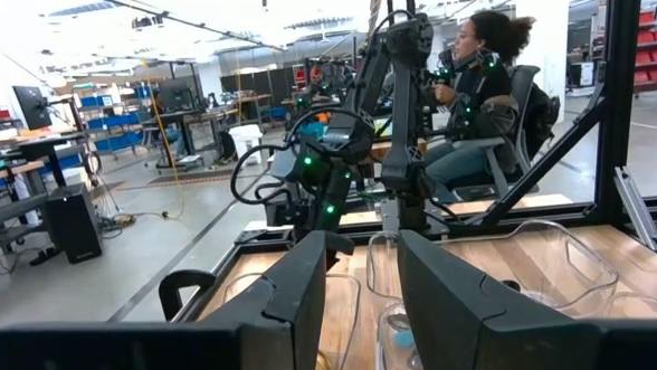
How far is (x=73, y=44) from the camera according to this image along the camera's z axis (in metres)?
4.82

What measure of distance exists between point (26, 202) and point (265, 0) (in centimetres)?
369.7

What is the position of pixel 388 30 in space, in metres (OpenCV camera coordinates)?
(0.103, -0.267, 0.623)

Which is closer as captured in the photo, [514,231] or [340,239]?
[340,239]

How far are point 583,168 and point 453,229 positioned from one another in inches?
131.73

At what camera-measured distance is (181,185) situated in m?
4.94

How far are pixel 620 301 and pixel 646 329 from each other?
58.1cm

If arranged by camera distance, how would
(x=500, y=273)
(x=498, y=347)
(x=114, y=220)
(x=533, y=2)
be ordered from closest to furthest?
1. (x=498, y=347)
2. (x=500, y=273)
3. (x=114, y=220)
4. (x=533, y=2)

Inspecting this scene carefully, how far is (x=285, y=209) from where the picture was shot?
52.9 cm

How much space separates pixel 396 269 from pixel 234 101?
17.321ft

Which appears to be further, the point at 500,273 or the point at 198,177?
the point at 198,177

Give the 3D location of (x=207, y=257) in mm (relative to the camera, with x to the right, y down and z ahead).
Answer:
(-928, 556, 2774)

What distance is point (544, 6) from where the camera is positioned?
4517 millimetres

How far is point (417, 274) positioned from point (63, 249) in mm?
3779

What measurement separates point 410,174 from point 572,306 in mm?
319

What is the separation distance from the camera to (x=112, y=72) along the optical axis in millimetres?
5216

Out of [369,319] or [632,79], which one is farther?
[632,79]

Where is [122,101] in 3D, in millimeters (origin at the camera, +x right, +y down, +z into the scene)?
(-3042, -1237, 5329)

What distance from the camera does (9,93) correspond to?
3461 millimetres

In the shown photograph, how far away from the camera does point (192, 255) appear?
283.3 centimetres

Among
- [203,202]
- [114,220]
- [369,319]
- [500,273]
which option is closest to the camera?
[369,319]

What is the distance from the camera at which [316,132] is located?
621 millimetres

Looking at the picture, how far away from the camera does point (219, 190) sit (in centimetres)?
446.6
